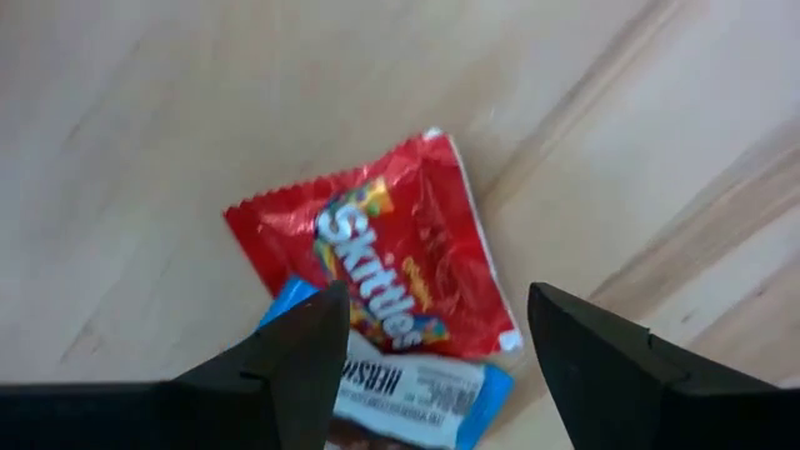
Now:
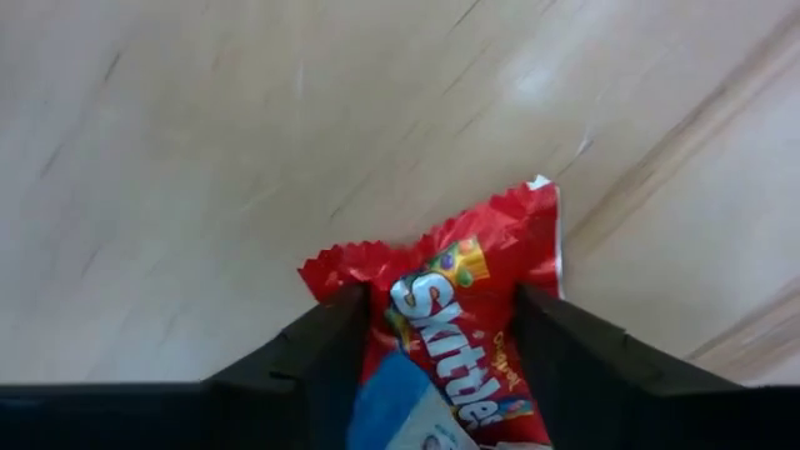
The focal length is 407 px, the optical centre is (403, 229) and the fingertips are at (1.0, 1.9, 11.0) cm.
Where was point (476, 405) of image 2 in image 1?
[396, 317]
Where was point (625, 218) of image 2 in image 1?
[532, 171]
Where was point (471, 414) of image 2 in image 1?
[393, 327]
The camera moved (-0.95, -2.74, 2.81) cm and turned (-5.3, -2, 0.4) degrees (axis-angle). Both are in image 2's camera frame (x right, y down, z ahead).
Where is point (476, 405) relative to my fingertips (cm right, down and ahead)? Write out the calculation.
Same point in image 1: (396, 317)
Lens distortion: small
Corrected for the turn = (396, 317) rotated by (5.3, 2, -0.4) degrees = (411, 278)
Shift in y = 278 - 405 = -127 px
Pixels from centre = 278 - 229 = 49 px
Depth = (focal length × move down - pixels from centre × move ahead) / shift = (407 × (-2.74) - 49 × 2.81) / (-127) = (-1115.18 - 137.69) / (-127) = -1252.87 / (-127) = 9.9 cm
Right of the camera = (x - centre x) × depth / focal length = (476 - 403) × 9.9 / 407 = 1.8 cm
Down from the camera = (y - centre y) × depth / focal length = (405 - 229) × 9.9 / 407 = 4.3 cm
From the fingertips = (right, down, depth) - fingertips = (1.8, 4.3, 9.9) - (1.0, 1.9, 11.0) = (0.8, 2.4, -1.1) cm
Is that point where the fingertips would close? no
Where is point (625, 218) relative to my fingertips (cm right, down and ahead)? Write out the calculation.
Same point in image 1: (532, 171)
Lens distortion: small
Corrected for the turn = (532, 171) rotated by (5.3, 2, -0.4) degrees = (550, 130)
Shift in y = 130 - 218 = -88 px
Pixels from centre = 130 - 229 = -99 px
Depth = (focal length × move down - pixels from centre × move ahead) / shift = (407 × (-2.74) - (-99) × 2.81) / (-88) = (-1115.18 - (-278.19)) / (-88) = -836.99 / (-88) = 9.5 cm
Right of the camera = (x - centre x) × depth / focal length = (625 - 403) × 9.5 / 407 = 5.2 cm
Down from the camera = (y - centre y) × depth / focal length = (218 - 229) × 9.5 / 407 = -0.3 cm
From the fingertips = (right, down, depth) - fingertips = (5.2, -0.3, 9.5) - (1.0, 1.9, 11.0) = (4.2, -2.2, -1.5) cm
Is that point where the fingertips would close? no
